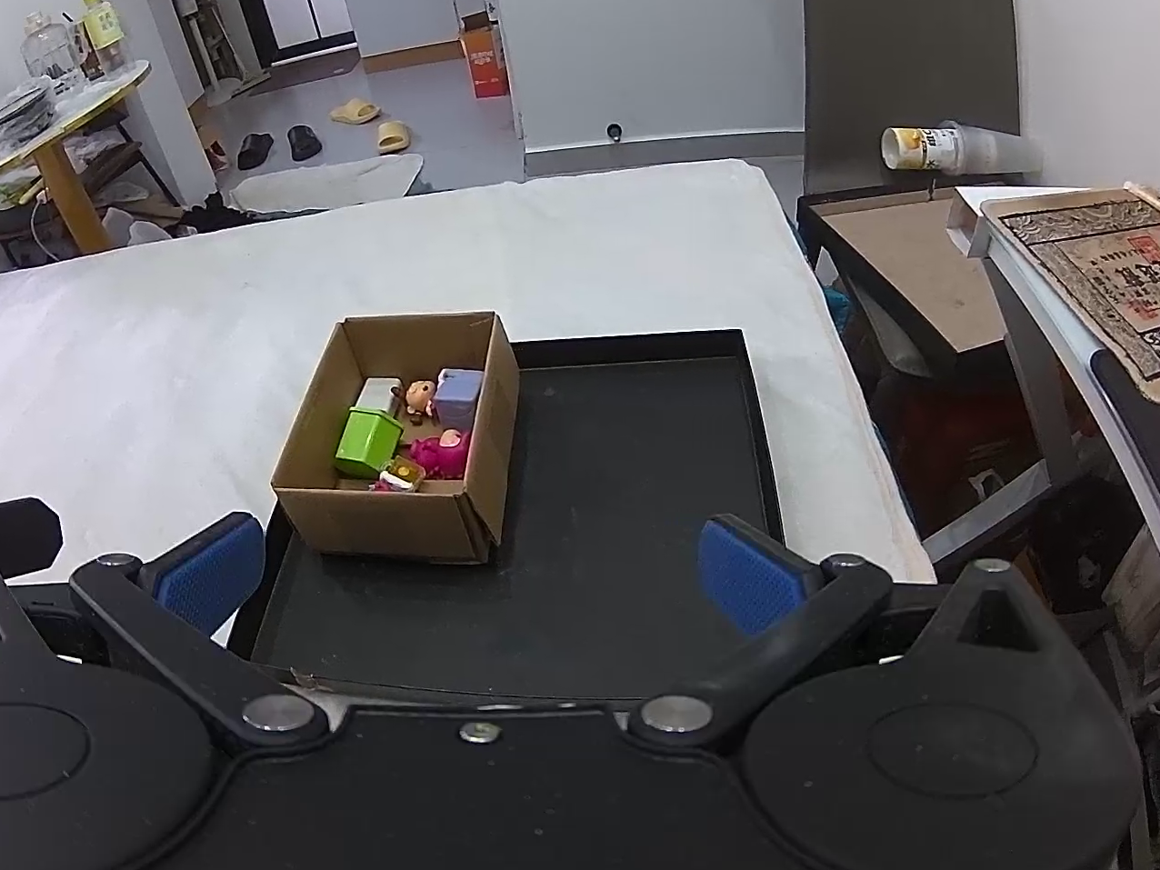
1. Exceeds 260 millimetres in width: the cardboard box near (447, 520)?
No.
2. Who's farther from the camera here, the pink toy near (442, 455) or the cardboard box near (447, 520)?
The pink toy.
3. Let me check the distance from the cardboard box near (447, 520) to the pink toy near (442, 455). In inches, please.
~4.4 inches.
